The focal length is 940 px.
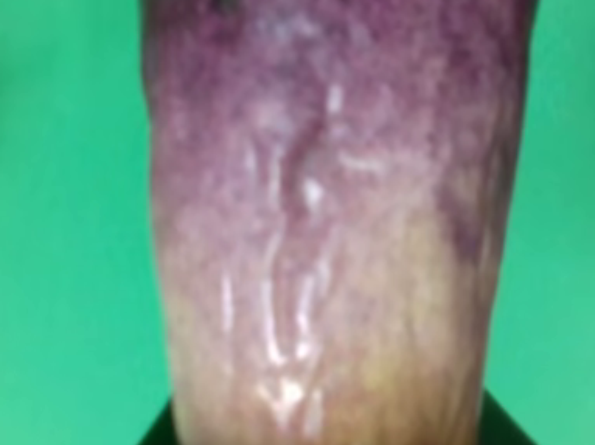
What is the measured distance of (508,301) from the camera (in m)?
0.332

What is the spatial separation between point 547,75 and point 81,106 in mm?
173

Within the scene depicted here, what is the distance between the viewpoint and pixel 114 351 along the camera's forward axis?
0.339 meters

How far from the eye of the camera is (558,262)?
33.2 cm

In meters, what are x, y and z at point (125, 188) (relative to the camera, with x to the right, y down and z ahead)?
(-0.064, -0.013, 0.349)

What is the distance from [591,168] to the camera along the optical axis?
1.100 feet

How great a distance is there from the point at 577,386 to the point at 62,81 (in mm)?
216

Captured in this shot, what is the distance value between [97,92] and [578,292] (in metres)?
0.189

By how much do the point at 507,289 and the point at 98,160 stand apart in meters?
0.156

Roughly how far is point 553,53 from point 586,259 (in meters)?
0.076

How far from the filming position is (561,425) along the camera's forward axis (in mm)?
321

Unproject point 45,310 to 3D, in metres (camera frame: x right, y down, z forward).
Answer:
(-0.092, 0.032, 0.344)

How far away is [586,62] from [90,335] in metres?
0.204

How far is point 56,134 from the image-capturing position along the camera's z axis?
354 millimetres

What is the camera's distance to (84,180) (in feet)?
1.149

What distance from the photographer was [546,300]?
33.0cm

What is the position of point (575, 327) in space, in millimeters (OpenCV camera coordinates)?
(95, 36, 327)

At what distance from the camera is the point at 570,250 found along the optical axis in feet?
1.088
